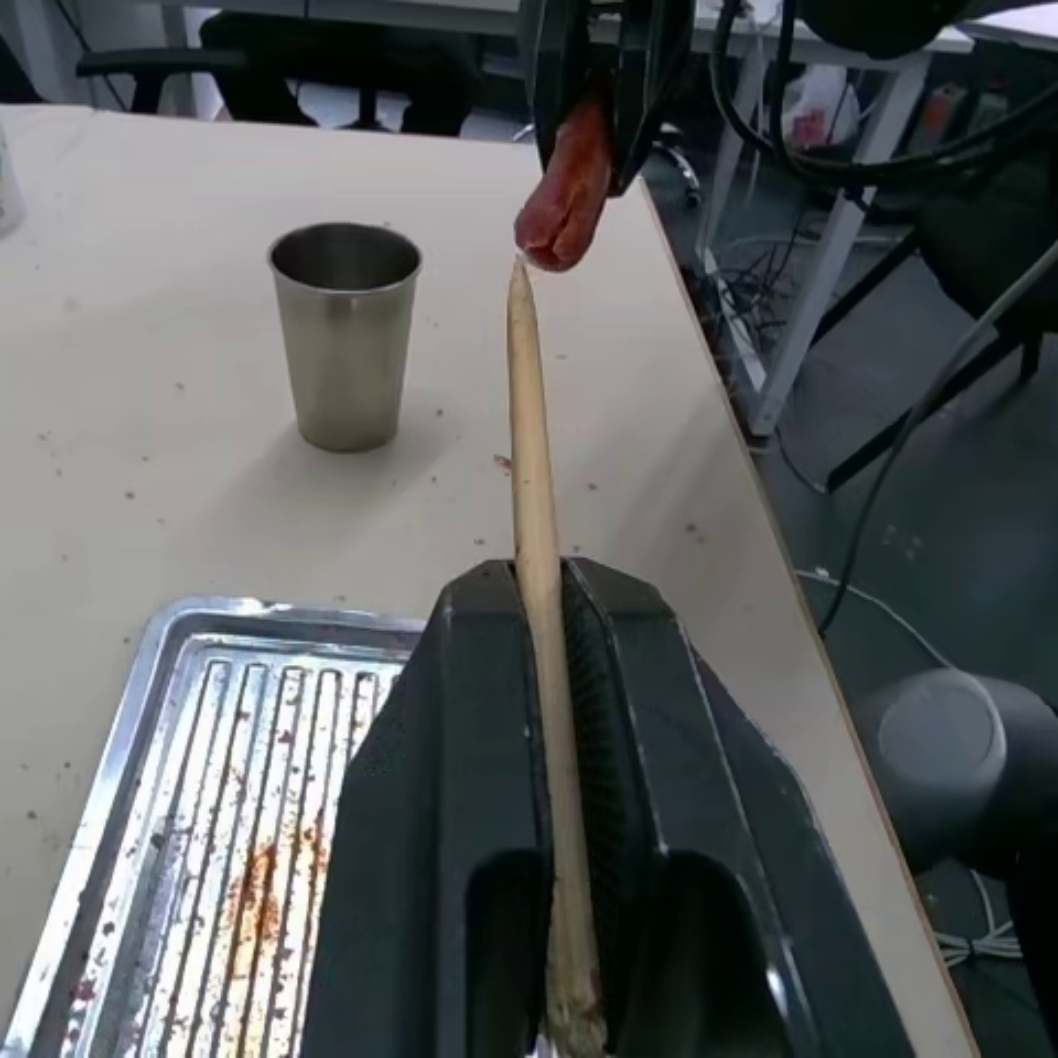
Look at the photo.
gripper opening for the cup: 5.1 cm
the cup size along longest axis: 9.7 cm
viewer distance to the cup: 34.3 cm
